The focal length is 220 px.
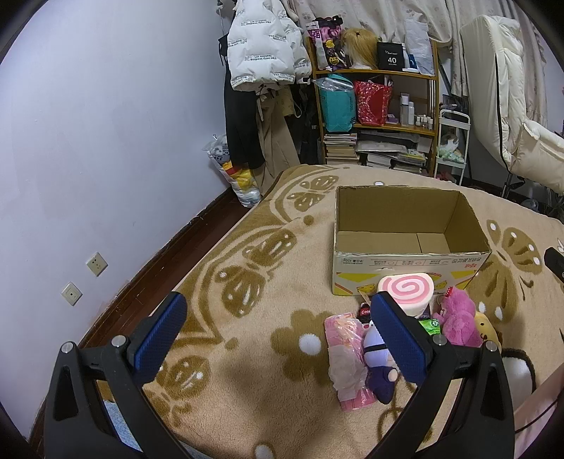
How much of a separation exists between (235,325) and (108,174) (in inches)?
35.59

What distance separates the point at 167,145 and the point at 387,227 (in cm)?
107.6

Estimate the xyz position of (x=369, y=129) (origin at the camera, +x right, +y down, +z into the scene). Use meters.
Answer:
(0.524, -0.581, 1.084)

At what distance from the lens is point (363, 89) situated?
36.05 inches

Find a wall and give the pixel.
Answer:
(88, 141)

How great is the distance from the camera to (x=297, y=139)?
48.51 inches

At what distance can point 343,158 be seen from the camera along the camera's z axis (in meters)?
1.21

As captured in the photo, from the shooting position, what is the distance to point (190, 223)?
48.57 inches

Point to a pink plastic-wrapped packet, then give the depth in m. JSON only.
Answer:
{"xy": [343, 356], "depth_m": 0.229}

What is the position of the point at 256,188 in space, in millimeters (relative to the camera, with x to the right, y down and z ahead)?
(-135, -258, 1312)

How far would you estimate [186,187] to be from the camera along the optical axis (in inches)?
45.09

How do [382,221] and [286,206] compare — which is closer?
[382,221]

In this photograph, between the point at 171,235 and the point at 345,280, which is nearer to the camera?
the point at 345,280

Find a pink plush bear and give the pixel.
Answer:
[458,317]

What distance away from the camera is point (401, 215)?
1.172 ft

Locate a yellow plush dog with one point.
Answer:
(484,327)

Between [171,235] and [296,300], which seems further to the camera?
[171,235]

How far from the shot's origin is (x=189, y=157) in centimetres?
110.9

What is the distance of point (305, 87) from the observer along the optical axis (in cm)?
111.2

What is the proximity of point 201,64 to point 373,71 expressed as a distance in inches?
38.19

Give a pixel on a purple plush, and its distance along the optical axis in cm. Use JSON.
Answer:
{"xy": [378, 367], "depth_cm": 19.2}

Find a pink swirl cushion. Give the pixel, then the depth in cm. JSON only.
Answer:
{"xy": [405, 290], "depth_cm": 23.9}

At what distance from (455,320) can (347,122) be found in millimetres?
1119
